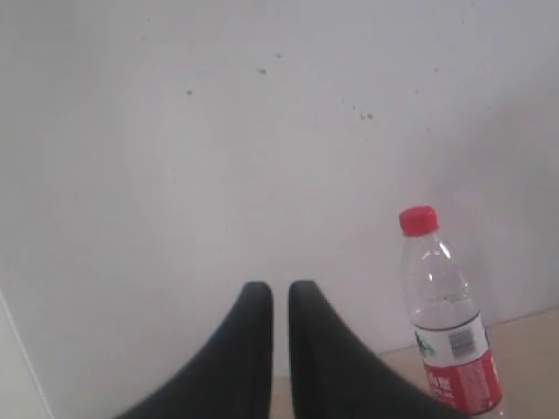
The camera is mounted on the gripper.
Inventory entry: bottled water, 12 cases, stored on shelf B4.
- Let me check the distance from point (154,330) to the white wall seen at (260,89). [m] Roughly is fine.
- 0.35 metres.
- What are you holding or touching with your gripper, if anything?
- Nothing; the gripper appears to be empty.
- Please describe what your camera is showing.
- A clear plastic bottle with a red cap and a red and white label stands near a pale, marked wall, with two dark gripper fingers in the foreground.
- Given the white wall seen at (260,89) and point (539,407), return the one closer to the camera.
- Point (539,407).
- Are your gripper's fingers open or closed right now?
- They are slightly open, with a narrow gap between them.
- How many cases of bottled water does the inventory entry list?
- 12 cases
